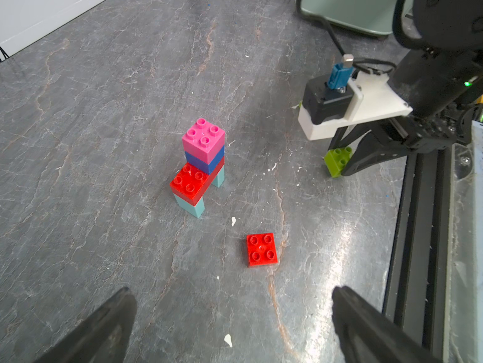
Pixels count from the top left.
For someone behind the camera facing the same way, is the small green brick at (336, 158) on their right-hand side?

yes

To move the view from the small green brick at (336, 158) over to the red lego brick at (261, 242), should the frame pan right or left?

left

